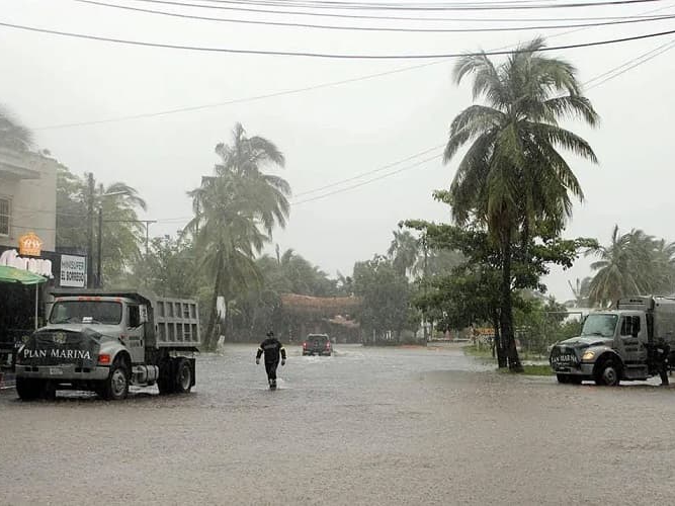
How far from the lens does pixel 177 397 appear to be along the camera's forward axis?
20820 mm

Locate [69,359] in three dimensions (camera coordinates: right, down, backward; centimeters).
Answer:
(-552, 220, -1847)

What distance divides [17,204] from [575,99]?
20.4m

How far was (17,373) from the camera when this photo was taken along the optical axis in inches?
732

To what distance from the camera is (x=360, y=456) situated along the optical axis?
35.1ft

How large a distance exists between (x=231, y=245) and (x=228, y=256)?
78 cm

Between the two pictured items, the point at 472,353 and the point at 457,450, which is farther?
the point at 472,353

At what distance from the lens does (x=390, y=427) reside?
1390 centimetres

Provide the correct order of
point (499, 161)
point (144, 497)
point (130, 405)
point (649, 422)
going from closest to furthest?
1. point (144, 497)
2. point (649, 422)
3. point (130, 405)
4. point (499, 161)

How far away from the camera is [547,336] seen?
156 ft

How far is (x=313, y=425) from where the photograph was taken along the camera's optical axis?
1428 cm

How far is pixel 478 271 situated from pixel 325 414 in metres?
22.6

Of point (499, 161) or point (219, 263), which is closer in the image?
point (499, 161)

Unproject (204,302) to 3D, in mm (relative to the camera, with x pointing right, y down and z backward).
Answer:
(-11199, 4147, -75759)

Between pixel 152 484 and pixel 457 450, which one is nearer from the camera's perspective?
pixel 152 484

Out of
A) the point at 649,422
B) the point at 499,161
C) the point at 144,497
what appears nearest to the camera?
the point at 144,497

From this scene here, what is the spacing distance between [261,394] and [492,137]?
625 inches

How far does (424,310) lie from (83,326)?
65.0 ft

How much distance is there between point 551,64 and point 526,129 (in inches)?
95.7

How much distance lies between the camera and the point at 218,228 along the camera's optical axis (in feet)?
184

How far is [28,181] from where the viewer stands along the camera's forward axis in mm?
33009

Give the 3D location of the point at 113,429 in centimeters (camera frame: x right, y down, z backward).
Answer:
(-333, 263, -1336)

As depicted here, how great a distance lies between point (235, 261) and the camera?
57.4 m
